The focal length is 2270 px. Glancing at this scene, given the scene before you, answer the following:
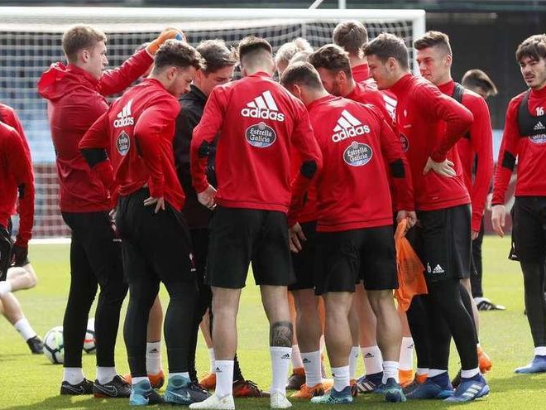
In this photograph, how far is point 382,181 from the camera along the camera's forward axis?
517 inches

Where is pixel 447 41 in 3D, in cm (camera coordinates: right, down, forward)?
(111, -103, 1445)

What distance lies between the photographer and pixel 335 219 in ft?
42.6

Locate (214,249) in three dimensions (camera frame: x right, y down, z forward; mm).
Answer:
(-326, 250, 12723)

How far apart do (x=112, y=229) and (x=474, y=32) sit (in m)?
48.9

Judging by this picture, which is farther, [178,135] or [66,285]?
[66,285]

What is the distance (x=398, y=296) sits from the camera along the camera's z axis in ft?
44.7

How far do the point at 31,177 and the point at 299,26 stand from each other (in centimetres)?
2106

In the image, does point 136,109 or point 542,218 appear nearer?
point 136,109

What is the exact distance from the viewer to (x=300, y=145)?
1268 cm

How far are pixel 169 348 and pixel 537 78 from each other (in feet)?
14.7

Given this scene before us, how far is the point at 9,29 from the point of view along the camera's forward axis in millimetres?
27271

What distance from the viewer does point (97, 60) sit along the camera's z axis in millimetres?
14829

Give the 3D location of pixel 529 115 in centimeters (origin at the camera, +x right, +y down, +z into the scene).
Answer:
(186, -65, 1651)

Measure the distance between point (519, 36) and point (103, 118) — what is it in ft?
164

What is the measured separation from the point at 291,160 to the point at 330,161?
0.38m

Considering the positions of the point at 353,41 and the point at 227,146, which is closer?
the point at 227,146

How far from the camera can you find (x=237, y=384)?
14.2m

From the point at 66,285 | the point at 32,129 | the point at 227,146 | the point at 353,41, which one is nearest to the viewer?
the point at 227,146

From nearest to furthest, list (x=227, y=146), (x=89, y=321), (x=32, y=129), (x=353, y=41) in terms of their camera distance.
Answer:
(x=227, y=146) < (x=353, y=41) < (x=89, y=321) < (x=32, y=129)

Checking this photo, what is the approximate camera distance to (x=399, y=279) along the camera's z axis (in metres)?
13.5

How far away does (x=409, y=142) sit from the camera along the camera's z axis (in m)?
13.7

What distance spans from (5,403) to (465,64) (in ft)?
162
